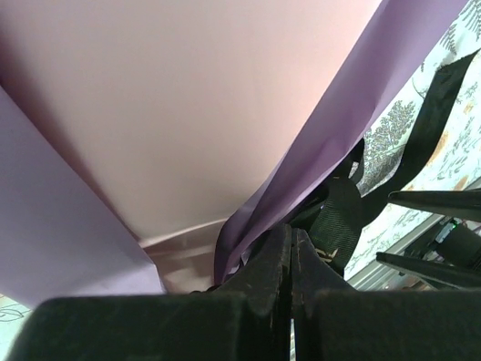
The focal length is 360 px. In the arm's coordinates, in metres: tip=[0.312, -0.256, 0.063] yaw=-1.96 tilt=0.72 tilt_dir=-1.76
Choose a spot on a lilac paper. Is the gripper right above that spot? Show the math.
Lilac paper: pixel (314, 153)
Where the gripper would land: (223, 172)
Offset right in the image ~ 0.039 m
Offset up in the image ~ 0.007 m
Image right, in the arm's axes = (cos(yaw), sin(yaw)) = (cos(-1.96), sin(-1.96)) = (-0.379, -0.925)
Image up, in the arm's axes = (-sin(yaw), cos(yaw)) = (0.925, -0.379)
Move = offset right * image right + offset up * image up = 0.039 * (-0.379, -0.925) + 0.007 * (0.925, -0.379) = (-0.008, -0.039) m
Goal = tip + move = (0.312, -0.256) + (-0.008, -0.039) = (0.304, -0.295) m
Length of the move = sqrt((-0.008)**2 + (-0.039)**2) = 0.040 m
Lined up (within 0.02 m)? 0.040 >= 0.02, so no
